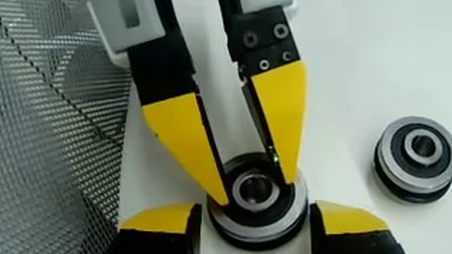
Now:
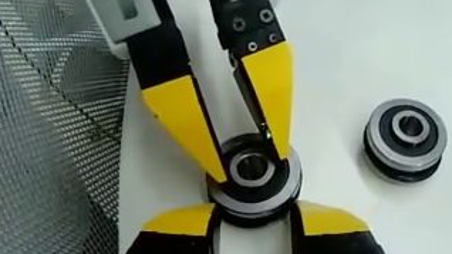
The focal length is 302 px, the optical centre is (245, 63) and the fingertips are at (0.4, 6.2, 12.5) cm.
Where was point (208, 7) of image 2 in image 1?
[218, 14]
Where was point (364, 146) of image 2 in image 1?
[375, 165]
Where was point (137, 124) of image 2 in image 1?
[137, 137]
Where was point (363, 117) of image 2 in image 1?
[374, 133]
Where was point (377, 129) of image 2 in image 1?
[389, 148]
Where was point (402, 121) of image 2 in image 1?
[415, 140]
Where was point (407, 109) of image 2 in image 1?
[420, 128]
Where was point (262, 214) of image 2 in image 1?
[264, 239]
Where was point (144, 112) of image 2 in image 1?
[144, 129]
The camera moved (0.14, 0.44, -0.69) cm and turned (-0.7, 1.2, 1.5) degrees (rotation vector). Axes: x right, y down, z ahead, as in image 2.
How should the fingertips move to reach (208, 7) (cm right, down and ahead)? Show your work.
Same point in image 1: (218, 14)
Lens distortion: small
With the camera's turn undone = (218, 14) rotated by (0.7, -1.2, -1.5) degrees = (210, 11)
Disparity in y = 11 - 7 = 4 px, too small to triangulate
Depth ~ 27.8 cm
Right of the camera = (x - centre x) * depth / focal length = (208 - 245) * 27.8 / 302 = -3.4 cm
Down from the camera = (y - centre y) * depth / focal length = (7 - 63) * 27.8 / 302 = -5.2 cm
Offset = (right, down, depth) - fingertips = (-3.4, -5.2, 27.8) - (0.4, 6.2, 12.5) = (-3.8, -11.4, 15.3) cm
Between the fingers? no
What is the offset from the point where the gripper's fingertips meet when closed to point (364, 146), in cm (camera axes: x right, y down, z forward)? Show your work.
Same point in image 1: (375, 165)
Lens distortion: too large to triangulate
Depth ~ 13.5 cm
Right of the camera ~ 5.8 cm
Down from the camera ~ 4.1 cm
Offset = (right, down, depth) - fingertips = (5.8, 4.1, 13.5) - (0.4, 6.2, 12.5) = (5.4, -2.1, 1.0) cm
Between the fingers? no
